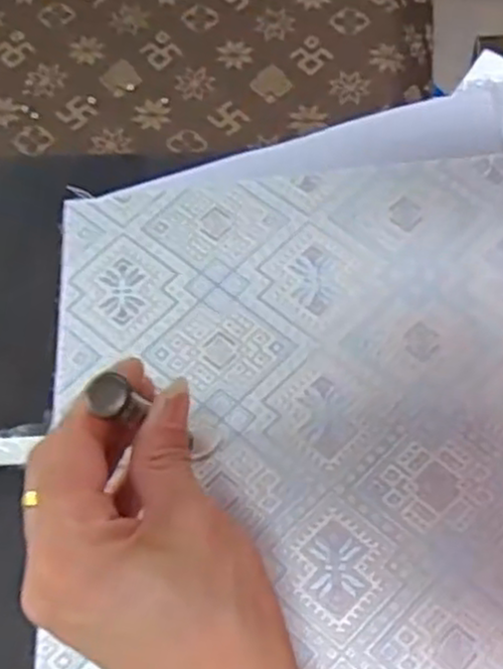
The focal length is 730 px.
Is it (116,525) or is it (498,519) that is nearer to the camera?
(116,525)

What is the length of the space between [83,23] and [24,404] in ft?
0.824

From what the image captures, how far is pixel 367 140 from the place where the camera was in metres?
0.407

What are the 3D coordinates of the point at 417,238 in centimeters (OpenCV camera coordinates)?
(8.8, -4.9, 37.9)

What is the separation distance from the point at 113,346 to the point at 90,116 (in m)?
0.154

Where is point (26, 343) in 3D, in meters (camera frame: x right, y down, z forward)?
(-0.114, 0.007, 0.396)

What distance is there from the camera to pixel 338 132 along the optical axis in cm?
41.4

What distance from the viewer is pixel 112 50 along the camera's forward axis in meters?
0.475

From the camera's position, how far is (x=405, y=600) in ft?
1.029

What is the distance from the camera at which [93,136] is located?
1.486 ft

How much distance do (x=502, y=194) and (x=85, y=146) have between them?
0.242 meters

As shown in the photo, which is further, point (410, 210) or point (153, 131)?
point (153, 131)

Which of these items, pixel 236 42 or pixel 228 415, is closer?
pixel 228 415

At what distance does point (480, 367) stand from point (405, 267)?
66 millimetres

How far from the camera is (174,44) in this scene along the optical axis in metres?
0.469

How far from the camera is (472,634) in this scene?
307 mm

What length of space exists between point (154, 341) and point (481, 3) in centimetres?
130.6

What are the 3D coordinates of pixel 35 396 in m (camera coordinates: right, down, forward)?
(-0.106, 0.033, 0.381)

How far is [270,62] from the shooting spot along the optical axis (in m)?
0.454

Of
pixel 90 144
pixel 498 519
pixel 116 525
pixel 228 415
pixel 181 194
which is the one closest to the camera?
pixel 116 525

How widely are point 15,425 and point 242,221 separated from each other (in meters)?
0.155

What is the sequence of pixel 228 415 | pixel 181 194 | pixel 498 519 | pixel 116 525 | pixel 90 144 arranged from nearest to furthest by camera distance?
1. pixel 116 525
2. pixel 498 519
3. pixel 228 415
4. pixel 181 194
5. pixel 90 144

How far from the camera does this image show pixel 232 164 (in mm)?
416
